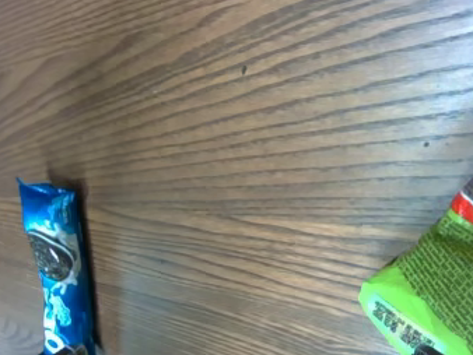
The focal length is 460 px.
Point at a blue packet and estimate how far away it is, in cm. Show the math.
Pixel: (52, 227)
Opposite edges: (40, 280), (87, 273)
Apparent size = √((87 - 40)² + (280 - 273)²) = 48 px
Actual size ≈ 3.9 cm
Depth = focal length · actual size / apparent size = 460 · 3.9 / 48 = 37.4 cm
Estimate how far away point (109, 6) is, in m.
0.30
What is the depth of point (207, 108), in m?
0.27
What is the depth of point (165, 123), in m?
0.30
